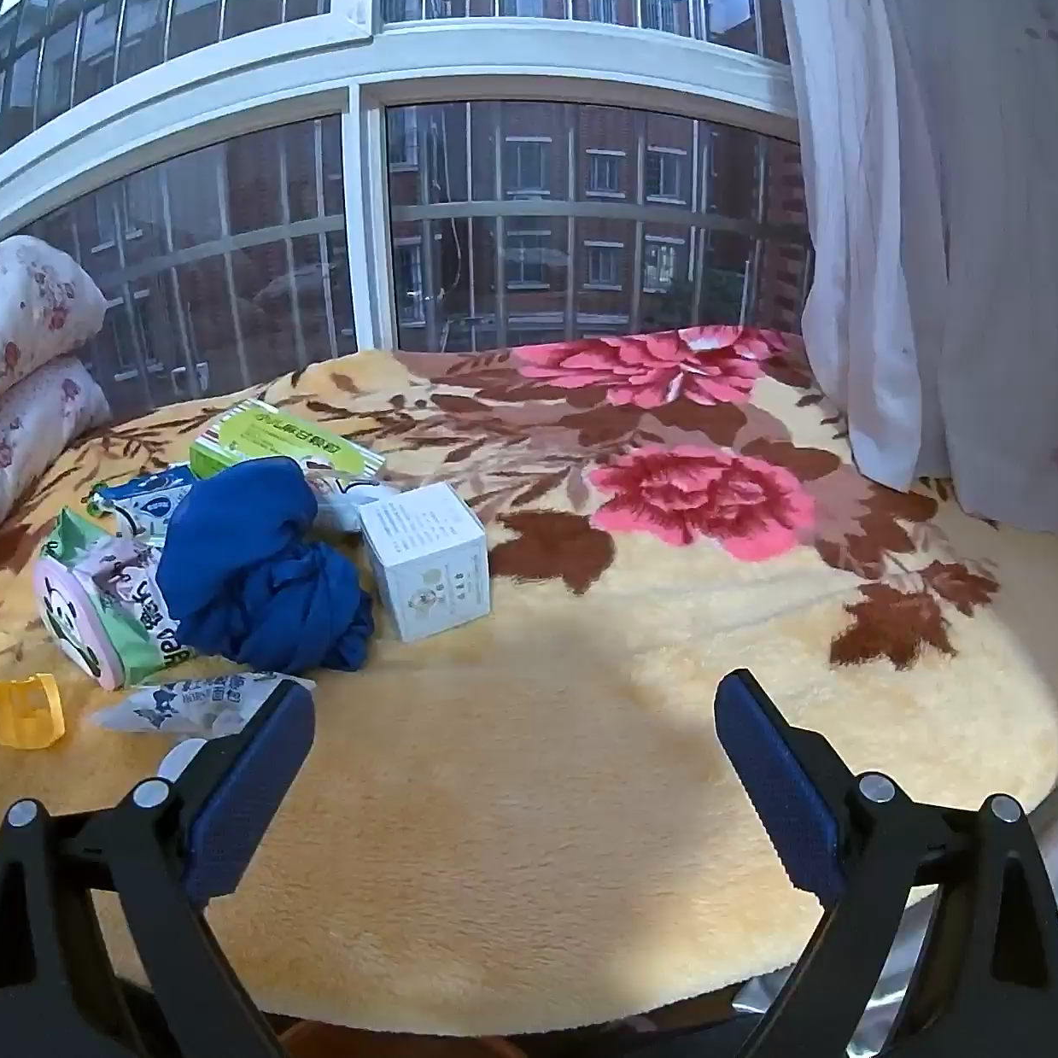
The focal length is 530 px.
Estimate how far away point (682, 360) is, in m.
0.661
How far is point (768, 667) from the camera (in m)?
0.252
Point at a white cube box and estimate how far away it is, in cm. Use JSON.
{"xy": [425, 543], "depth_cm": 27.8}
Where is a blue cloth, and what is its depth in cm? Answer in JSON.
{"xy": [264, 597], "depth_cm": 23.2}
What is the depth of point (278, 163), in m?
0.591
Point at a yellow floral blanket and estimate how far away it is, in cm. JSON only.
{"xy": [516, 832], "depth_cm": 18.1}
